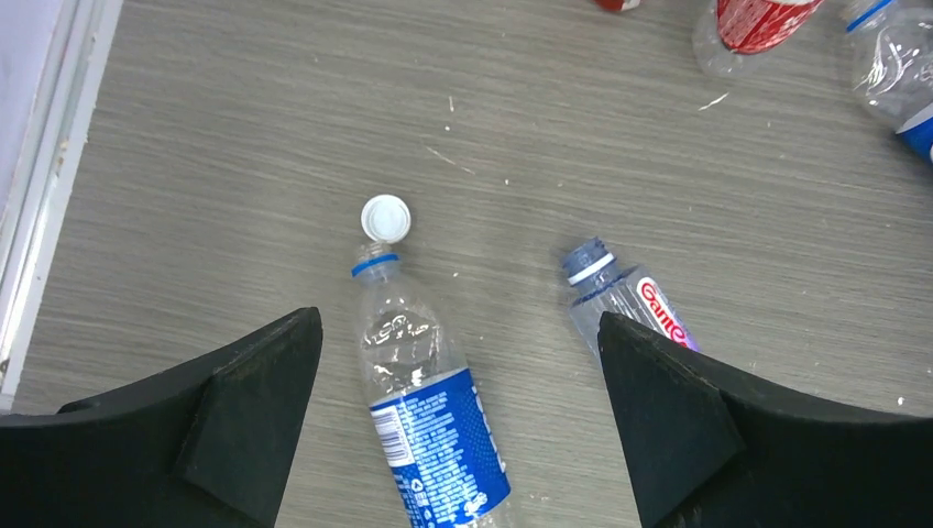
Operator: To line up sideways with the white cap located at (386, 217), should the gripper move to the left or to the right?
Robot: Left
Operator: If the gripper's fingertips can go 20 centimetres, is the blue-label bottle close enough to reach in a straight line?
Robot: Yes
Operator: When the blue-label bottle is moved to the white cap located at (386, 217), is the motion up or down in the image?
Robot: Up
